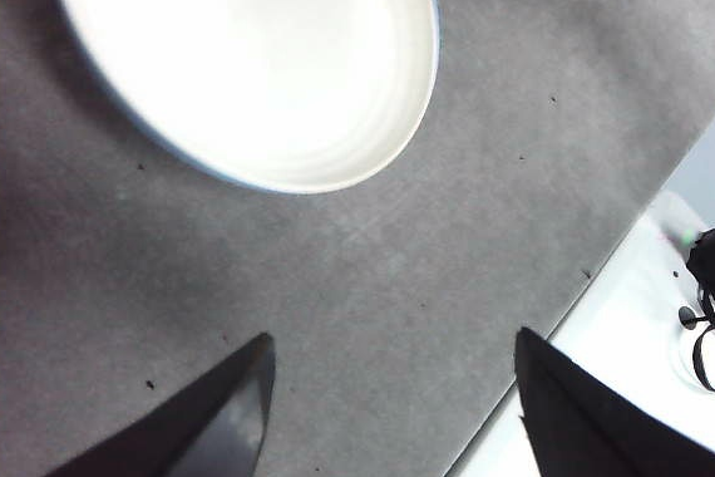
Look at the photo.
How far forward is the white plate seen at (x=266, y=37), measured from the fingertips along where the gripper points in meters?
0.23 m

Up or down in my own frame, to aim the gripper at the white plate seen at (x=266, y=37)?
up

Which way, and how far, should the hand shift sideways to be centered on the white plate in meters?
left 0.07 m

